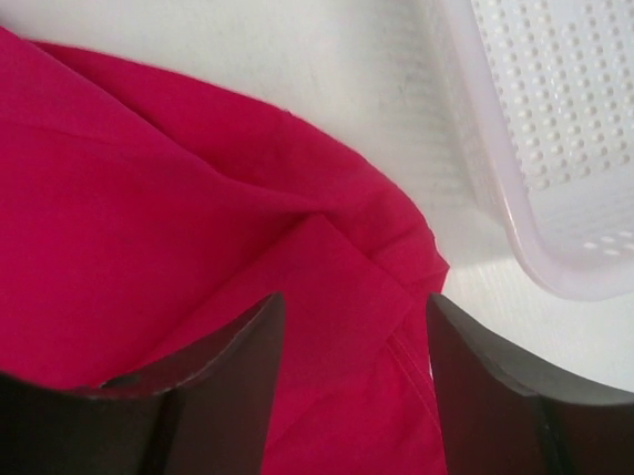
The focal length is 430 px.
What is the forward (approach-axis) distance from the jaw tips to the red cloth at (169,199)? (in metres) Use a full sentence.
Counting only the direction the gripper points, the red cloth at (169,199) is ahead of the jaw tips by 0.098 metres.
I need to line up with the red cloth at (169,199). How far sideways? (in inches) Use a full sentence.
To line the gripper up with the red cloth at (169,199), it needs to move 4.1 inches to the left.
